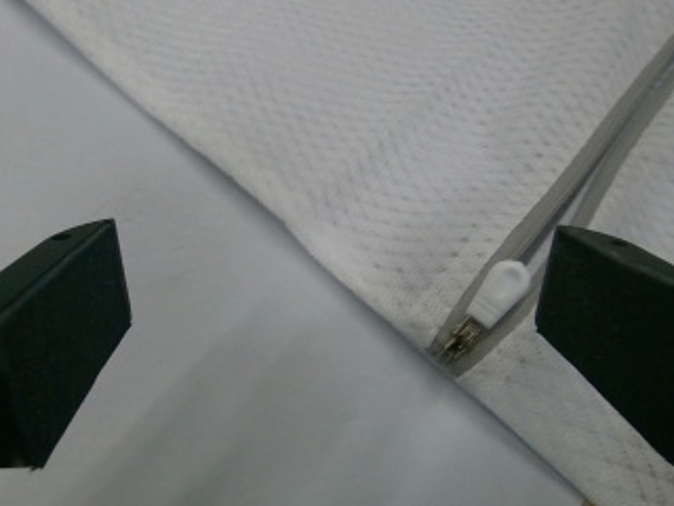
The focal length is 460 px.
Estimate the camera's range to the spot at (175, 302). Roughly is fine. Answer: 14 cm
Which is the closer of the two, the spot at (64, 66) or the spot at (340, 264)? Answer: The spot at (340, 264)
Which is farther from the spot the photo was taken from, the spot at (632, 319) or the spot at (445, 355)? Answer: The spot at (445, 355)
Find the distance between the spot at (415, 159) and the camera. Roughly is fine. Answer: 18 cm
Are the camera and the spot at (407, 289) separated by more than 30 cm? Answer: No
